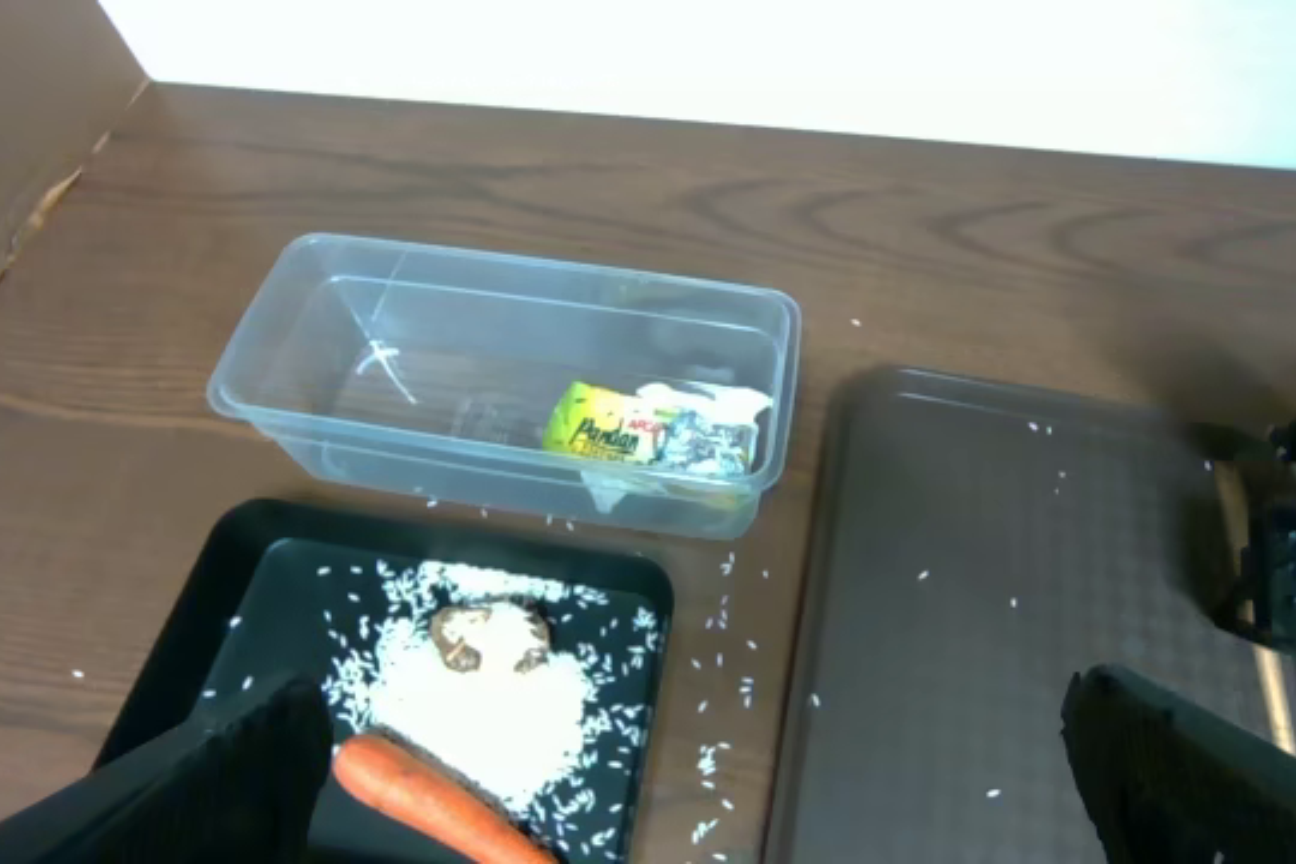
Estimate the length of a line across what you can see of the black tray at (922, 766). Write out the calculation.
Real span ≈ 26.2 cm
Edge pixels: (802, 610), (1256, 677)
Span in pixels = sqrt((1256 - 802)^2 + (677 - 610)^2) = 459 px
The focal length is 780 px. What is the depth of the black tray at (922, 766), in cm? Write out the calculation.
Depth = focal length * real span / span in pixels = 780 * 26.2 / 459 = 44.5 cm
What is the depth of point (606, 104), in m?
0.68
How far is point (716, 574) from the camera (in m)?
0.47
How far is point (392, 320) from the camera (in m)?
0.53
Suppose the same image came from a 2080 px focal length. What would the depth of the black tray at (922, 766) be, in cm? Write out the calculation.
Depth = focal length * real span / span in pixels = 2080 * 26.2 / 459 = 118.7 cm
